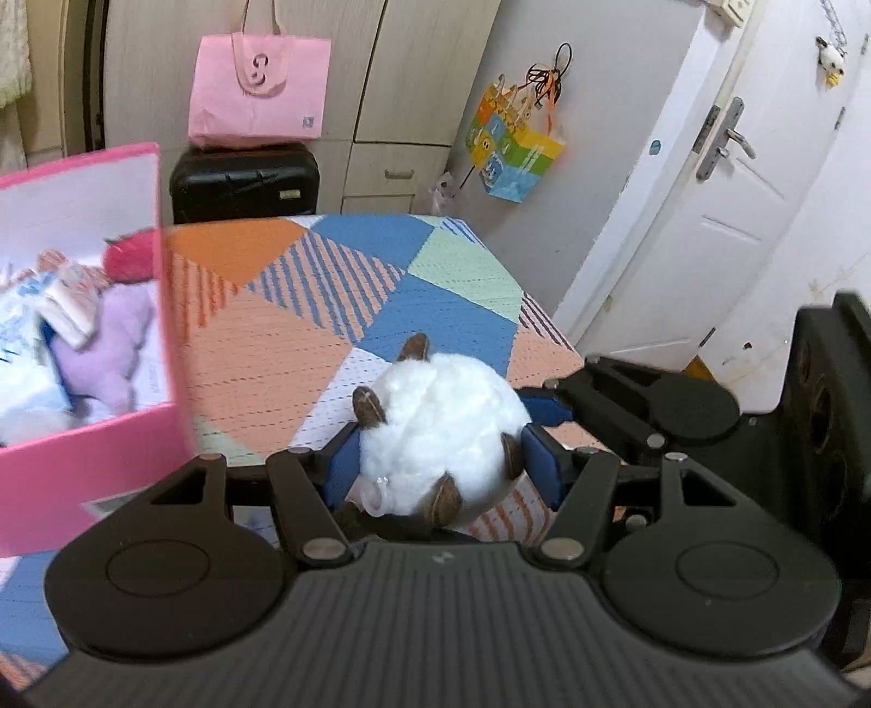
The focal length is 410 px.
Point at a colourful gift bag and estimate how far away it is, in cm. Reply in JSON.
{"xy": [512, 153], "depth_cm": 83.8}
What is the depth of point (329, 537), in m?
0.061
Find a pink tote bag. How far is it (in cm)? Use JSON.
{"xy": [258, 87], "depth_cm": 70.9}
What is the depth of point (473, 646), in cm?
3.9
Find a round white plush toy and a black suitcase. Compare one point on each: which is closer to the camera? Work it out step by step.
Round white plush toy: at (440, 421), depth ≈ 14.2 cm
Black suitcase: at (213, 185), depth ≈ 72.8 cm
Comparison: 14.2 < 72.8
Answer: round white plush toy
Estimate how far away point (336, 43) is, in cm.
80.4
